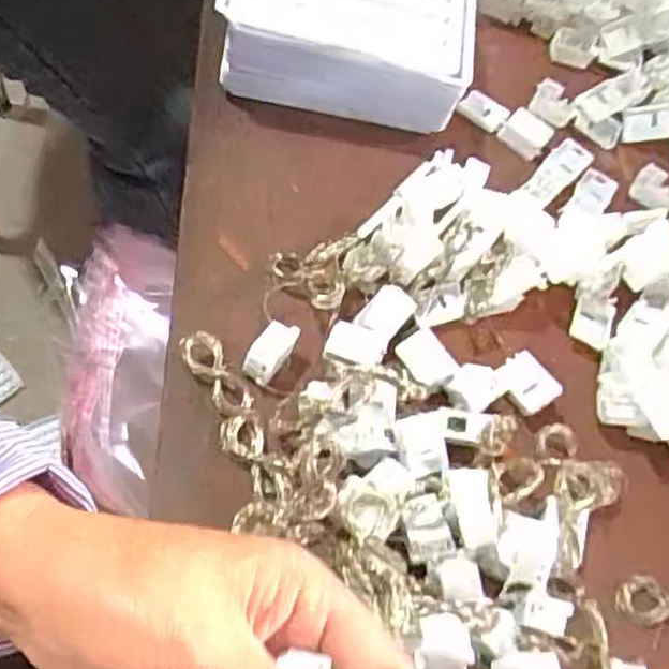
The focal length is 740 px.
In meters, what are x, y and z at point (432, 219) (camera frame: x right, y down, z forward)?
(0.049, -0.059, 0.408)

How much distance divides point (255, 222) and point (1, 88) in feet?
3.74

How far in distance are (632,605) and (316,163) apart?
0.911ft

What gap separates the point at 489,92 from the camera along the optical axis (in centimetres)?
49.7

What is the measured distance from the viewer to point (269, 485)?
0.33 meters

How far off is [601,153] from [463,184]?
0.359 feet

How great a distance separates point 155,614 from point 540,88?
408 mm

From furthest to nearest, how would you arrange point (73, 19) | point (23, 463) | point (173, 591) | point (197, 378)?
point (73, 19) > point (197, 378) > point (23, 463) > point (173, 591)

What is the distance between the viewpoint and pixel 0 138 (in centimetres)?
138.3

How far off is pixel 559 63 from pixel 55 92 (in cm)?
47.5

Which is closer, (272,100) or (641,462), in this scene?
(641,462)

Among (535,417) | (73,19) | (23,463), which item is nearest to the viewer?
(23,463)

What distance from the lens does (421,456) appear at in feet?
1.11

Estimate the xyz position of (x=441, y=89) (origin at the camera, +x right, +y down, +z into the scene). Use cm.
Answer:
(5.5, -13.1, 42.9)

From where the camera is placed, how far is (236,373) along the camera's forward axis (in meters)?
0.35

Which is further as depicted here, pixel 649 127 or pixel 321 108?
pixel 649 127

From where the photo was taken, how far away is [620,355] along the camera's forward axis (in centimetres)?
39.0

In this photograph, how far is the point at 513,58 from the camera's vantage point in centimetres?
51.4

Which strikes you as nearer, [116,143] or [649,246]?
[649,246]

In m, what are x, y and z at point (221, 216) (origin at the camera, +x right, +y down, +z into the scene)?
(-0.064, -0.064, 0.408)

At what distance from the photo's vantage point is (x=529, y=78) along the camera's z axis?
0.51m

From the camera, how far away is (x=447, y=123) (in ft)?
1.50

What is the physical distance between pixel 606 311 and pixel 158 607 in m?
0.30
